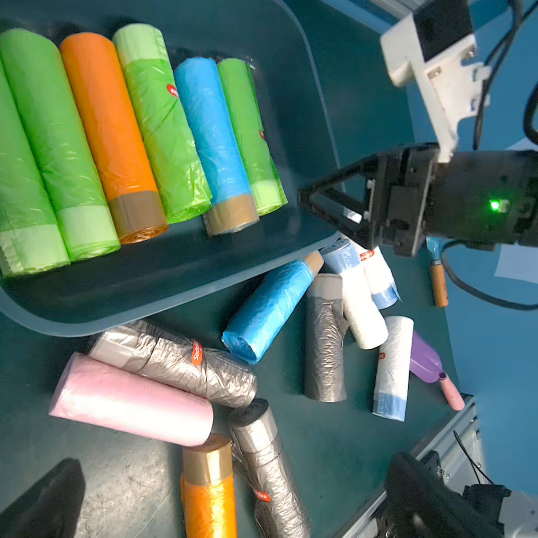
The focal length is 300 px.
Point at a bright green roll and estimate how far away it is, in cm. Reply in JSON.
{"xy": [168, 139], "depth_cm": 24.9}
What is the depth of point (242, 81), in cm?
30.2
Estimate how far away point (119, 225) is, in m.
0.238
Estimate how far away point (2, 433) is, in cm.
21.6
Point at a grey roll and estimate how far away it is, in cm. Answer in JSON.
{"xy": [135, 346], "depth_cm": 23.0}
